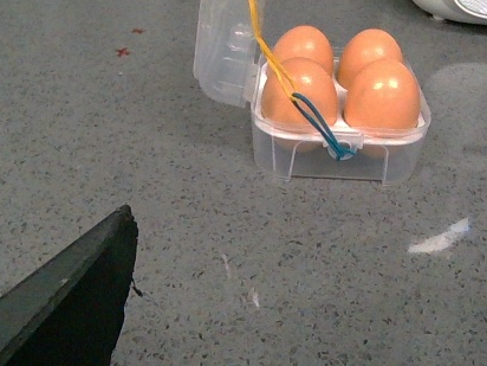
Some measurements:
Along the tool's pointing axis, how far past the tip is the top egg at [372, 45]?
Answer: ~7.7 in
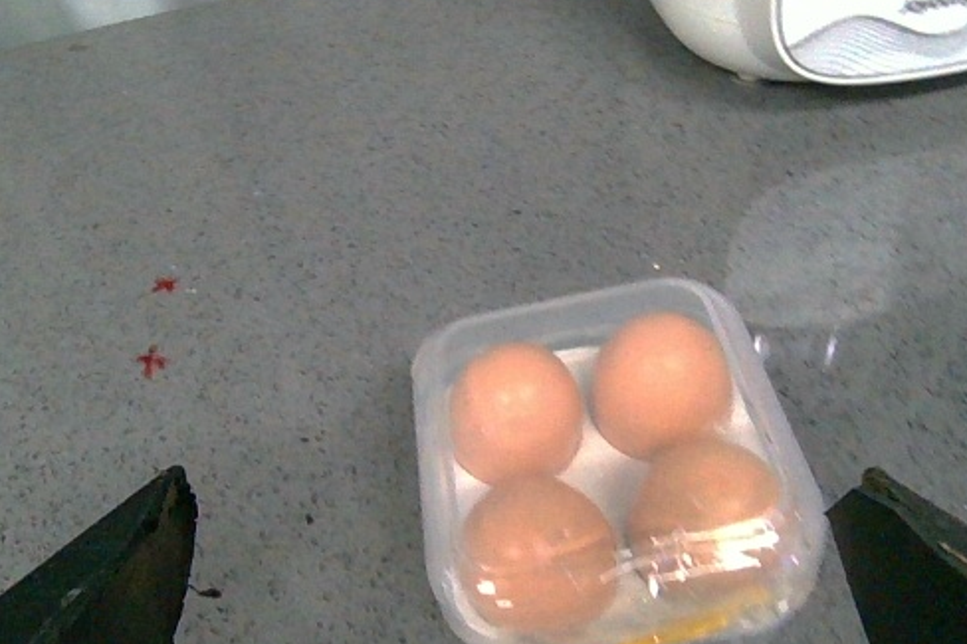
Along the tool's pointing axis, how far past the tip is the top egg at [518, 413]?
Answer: ~4.1 in
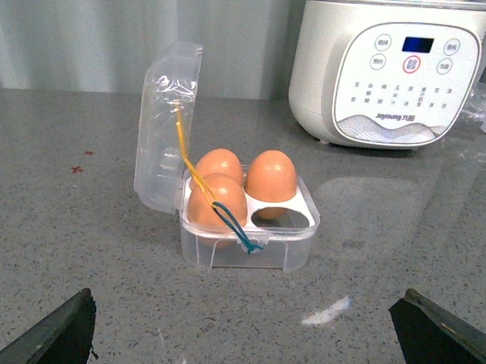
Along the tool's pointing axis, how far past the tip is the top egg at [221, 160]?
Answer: ~7.7 in
